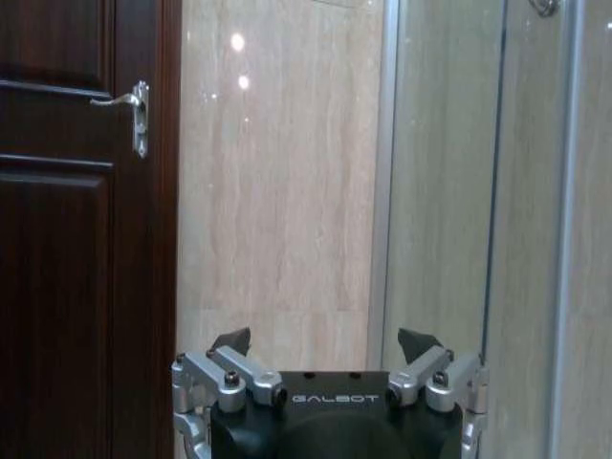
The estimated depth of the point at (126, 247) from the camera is 0.86 metres.
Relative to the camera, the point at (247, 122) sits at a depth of 0.81 metres.
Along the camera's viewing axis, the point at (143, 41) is 0.84 metres out.
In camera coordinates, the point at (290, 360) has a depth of 0.87 metres.
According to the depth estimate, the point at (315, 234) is 0.87 metres from the camera.
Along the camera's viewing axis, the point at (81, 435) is 0.86 metres out.
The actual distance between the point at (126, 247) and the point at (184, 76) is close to 0.39 metres.
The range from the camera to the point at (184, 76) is 0.77 metres.
